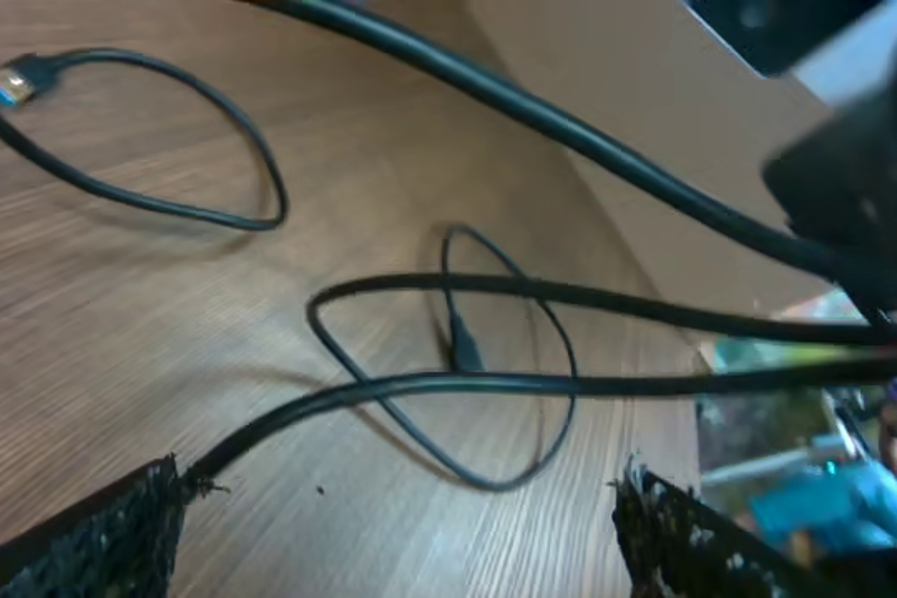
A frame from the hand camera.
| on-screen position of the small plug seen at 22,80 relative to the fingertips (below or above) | above |
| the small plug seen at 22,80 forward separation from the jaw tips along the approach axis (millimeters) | 178 |
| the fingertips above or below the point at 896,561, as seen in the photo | above |
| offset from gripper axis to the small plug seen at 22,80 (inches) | 6.6 left and 2.2 up |
